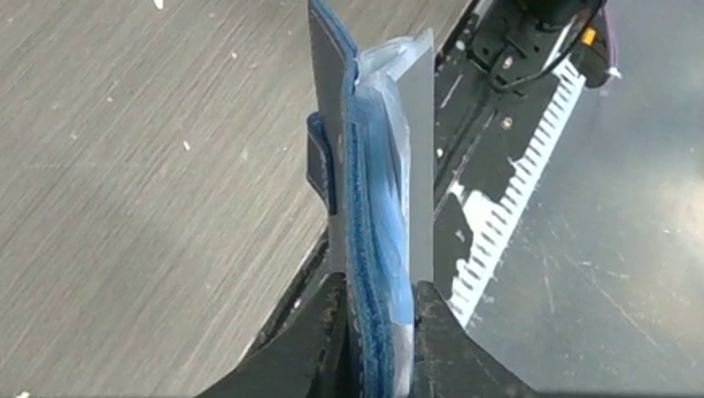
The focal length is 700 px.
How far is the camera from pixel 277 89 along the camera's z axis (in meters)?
0.525

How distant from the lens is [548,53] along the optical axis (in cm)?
62.6

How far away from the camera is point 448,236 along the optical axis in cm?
55.3

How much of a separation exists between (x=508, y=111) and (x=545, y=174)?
6.5cm

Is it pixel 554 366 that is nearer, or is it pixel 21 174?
pixel 21 174

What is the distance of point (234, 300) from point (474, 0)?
34.1 cm

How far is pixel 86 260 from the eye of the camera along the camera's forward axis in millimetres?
447

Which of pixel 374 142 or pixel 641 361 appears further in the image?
pixel 641 361

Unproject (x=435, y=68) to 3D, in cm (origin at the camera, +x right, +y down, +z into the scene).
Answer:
(7.2, -11.0, 58.7)

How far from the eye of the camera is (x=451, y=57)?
0.594 m

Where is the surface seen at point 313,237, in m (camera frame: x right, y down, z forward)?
(-0.027, 0.028, 0.512)

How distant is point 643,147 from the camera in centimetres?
66.7

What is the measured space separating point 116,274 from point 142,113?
4.34 inches

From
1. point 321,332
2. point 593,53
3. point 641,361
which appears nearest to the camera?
point 321,332

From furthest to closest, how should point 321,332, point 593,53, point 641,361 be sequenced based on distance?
point 593,53, point 641,361, point 321,332

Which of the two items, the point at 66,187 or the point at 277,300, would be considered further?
the point at 277,300

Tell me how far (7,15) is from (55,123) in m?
0.077

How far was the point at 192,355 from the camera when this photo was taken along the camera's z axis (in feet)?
1.513

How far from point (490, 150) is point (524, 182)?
0.042 metres

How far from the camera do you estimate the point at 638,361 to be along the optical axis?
0.609m

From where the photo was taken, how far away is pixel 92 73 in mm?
472

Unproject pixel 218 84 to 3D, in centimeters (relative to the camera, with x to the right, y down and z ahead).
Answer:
(-9.5, -8.2, 50.6)

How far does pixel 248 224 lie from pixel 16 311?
0.154m
